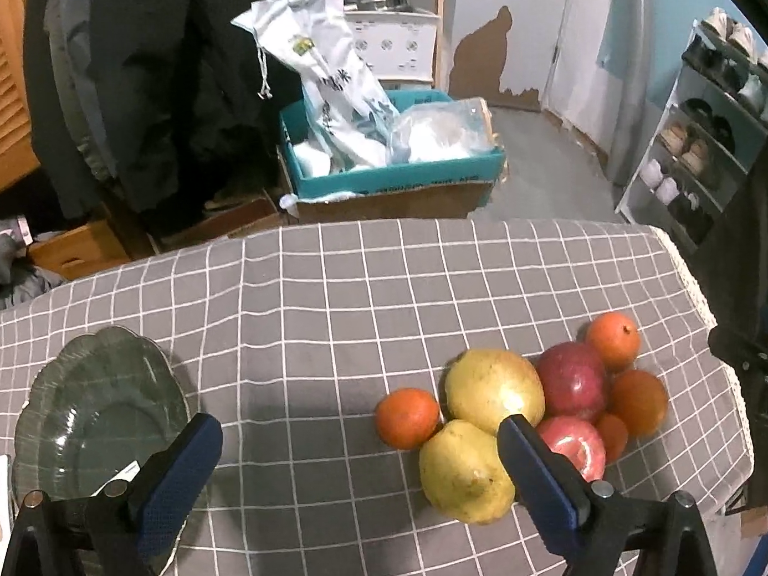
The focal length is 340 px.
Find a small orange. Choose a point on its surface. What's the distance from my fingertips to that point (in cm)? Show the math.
Where the fingertips would meet: pixel (357, 407), depth ≈ 13.1 cm
Small orange: pixel (408, 415), depth ≈ 22.5 cm
Forward = object depth - fingertip depth = 22.5 - 13.1 = 9.4 cm
Right of the fingertips ≈ 3.5 cm
Down from the fingertips ≈ 3.2 cm
Straight-line distance = √(forward² + right² + down²) = √(9.4² + 3.5² + 3.2²) = 10.5 cm
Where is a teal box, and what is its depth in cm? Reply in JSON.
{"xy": [481, 168], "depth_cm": 50.2}
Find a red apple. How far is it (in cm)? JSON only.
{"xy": [574, 438], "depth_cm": 18.9}
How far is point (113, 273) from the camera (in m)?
0.325
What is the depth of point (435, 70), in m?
0.600
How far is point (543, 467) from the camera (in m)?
0.074
